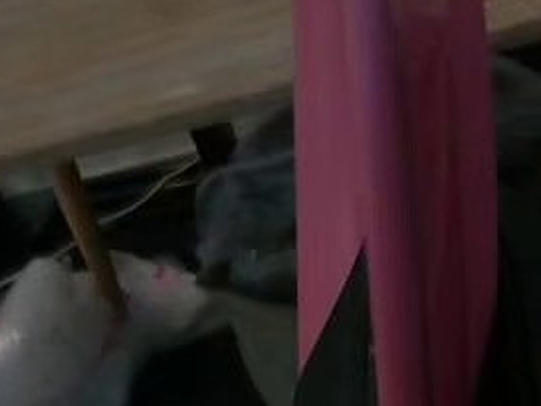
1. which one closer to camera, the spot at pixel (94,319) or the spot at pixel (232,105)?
spot at pixel (232,105)
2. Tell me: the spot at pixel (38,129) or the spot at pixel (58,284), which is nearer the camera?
spot at pixel (38,129)
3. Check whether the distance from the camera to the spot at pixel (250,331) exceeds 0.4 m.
Yes.
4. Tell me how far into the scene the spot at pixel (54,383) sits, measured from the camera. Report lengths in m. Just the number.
1.20
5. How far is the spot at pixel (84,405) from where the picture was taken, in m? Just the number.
1.22
